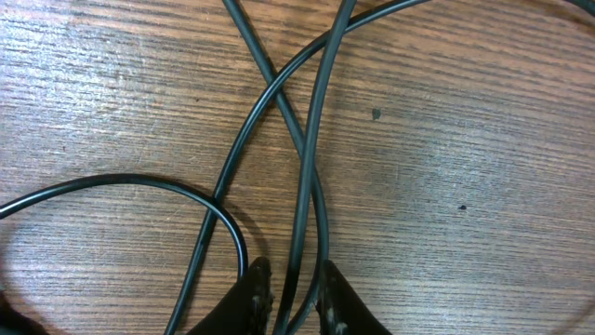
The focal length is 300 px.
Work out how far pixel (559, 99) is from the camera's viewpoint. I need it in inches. 4.7 in.
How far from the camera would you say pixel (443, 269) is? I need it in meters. 0.127 m.
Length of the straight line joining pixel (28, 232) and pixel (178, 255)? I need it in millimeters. 49 mm.
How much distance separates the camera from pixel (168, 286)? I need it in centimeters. 11.1 cm.
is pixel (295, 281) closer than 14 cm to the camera Yes.
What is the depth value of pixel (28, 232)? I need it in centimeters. 10.0 cm.
